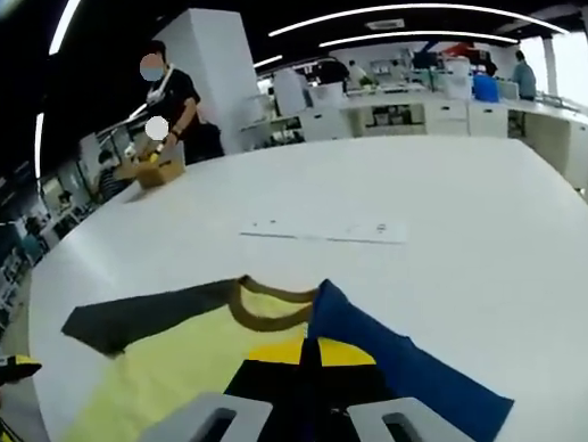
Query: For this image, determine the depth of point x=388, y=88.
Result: About 4.022 metres.
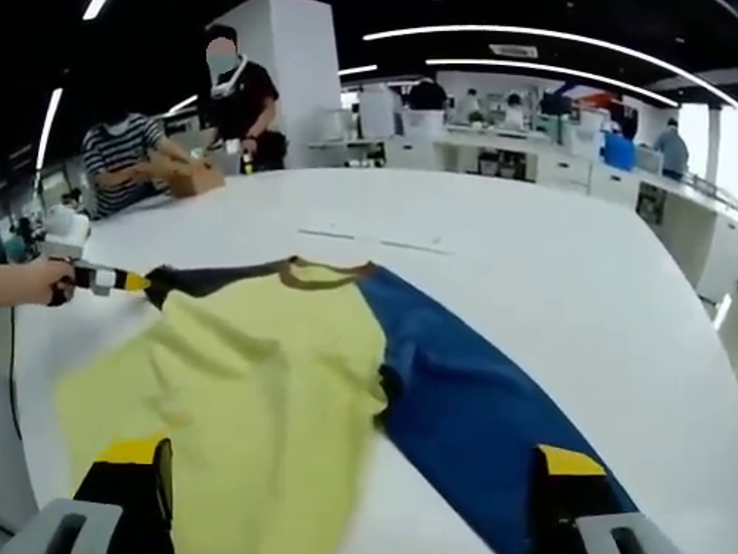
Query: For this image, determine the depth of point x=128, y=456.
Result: About 0.067 metres.
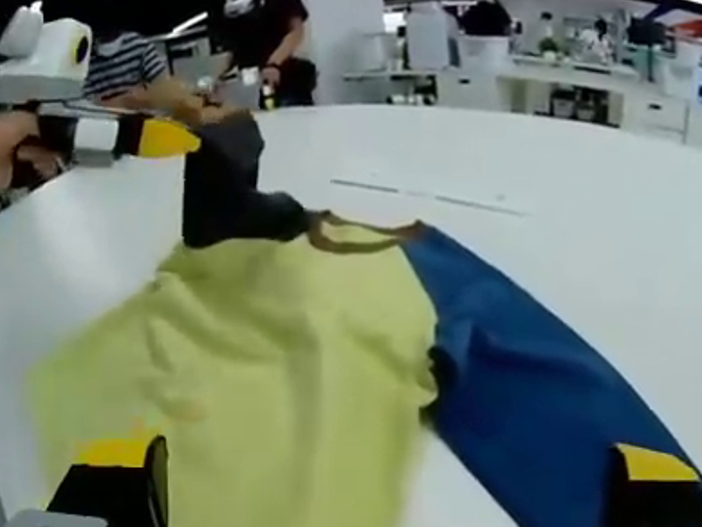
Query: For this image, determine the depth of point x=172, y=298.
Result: About 0.308 metres.
